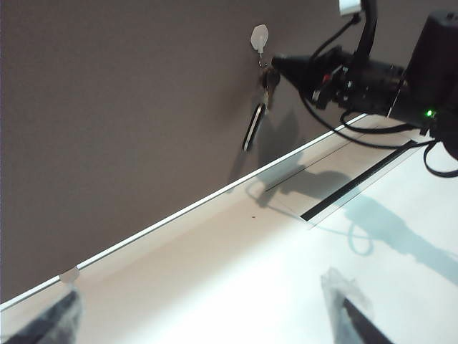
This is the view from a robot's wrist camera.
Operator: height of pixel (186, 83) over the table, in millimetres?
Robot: ~217mm
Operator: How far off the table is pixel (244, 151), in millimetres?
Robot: ~75mm
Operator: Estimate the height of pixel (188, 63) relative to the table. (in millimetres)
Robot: ~239mm
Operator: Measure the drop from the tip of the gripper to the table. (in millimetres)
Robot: ~285mm
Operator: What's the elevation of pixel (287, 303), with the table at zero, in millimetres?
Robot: ~0mm
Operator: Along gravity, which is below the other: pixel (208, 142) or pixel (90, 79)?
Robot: pixel (208, 142)
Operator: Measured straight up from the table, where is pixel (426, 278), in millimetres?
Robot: ~0mm
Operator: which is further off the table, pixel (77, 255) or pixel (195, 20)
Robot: pixel (195, 20)
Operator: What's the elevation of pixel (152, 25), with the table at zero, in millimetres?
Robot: ~286mm
